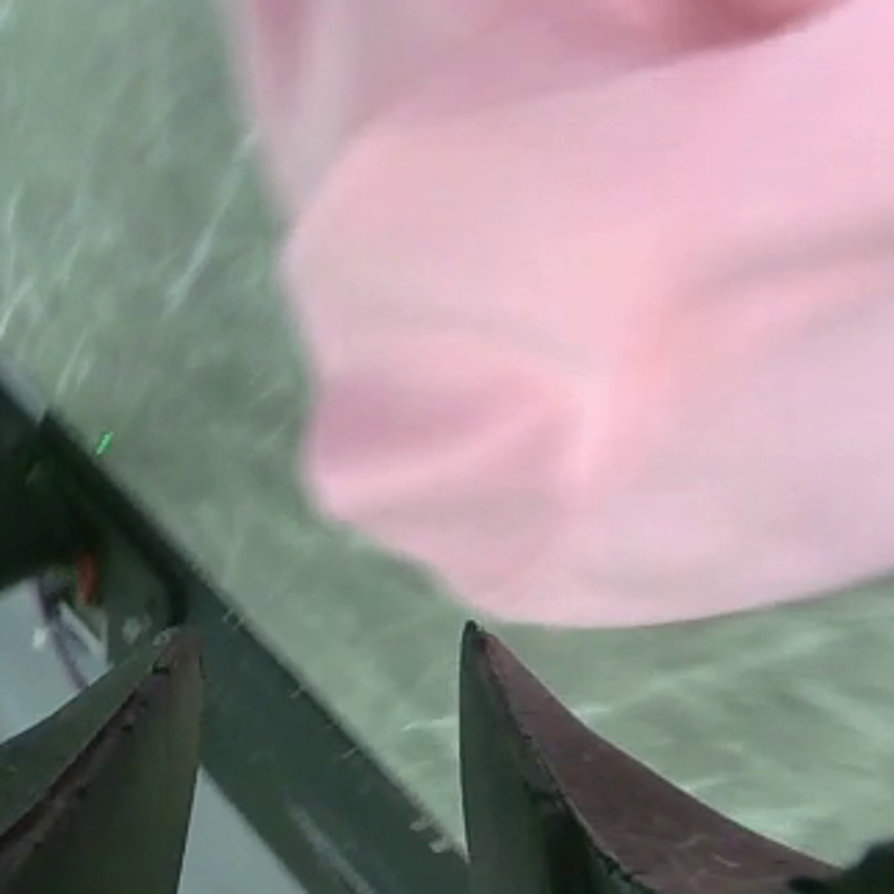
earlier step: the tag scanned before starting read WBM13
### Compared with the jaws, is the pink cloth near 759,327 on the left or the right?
Right

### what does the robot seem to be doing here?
it looks like the gripper is handling or reaching for some fabric on a table.

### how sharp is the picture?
pretty blurry and soft

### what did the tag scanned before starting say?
the tag read WBM13.

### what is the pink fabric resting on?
a scuffed green surface

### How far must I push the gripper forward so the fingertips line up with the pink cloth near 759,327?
Approximately 0.086 meters

